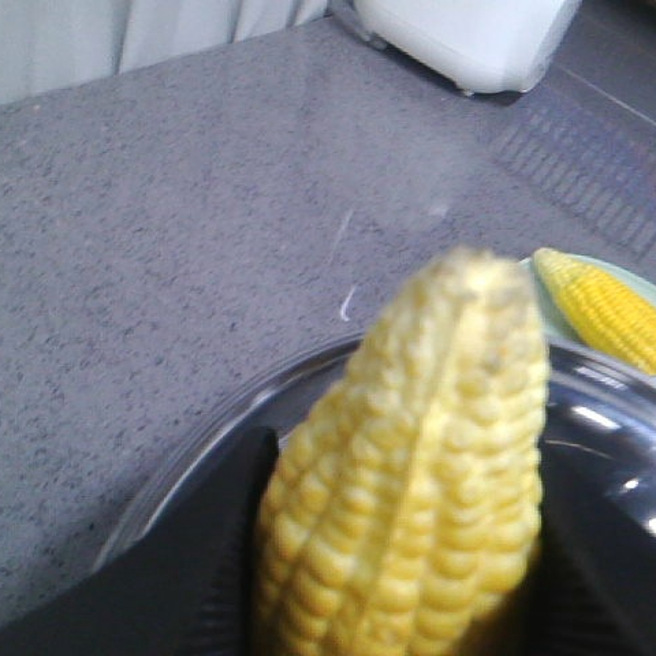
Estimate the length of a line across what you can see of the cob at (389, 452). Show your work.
Real span ≈ 3.3 cm
Edge pixels: (286, 448), (538, 459)
Span in pixels = √((538 - 286)² + (459 - 448)²) = 252 px
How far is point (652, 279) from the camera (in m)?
0.59
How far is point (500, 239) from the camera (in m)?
0.54
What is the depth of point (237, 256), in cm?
41.3
